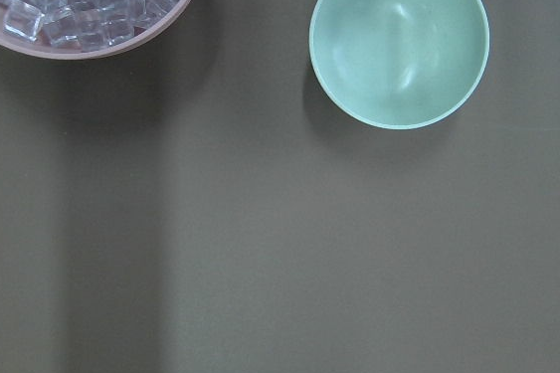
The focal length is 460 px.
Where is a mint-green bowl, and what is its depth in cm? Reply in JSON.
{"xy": [399, 27], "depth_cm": 39.5}
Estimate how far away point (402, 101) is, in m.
0.388
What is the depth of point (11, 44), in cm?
30.5
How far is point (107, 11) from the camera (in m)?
0.346
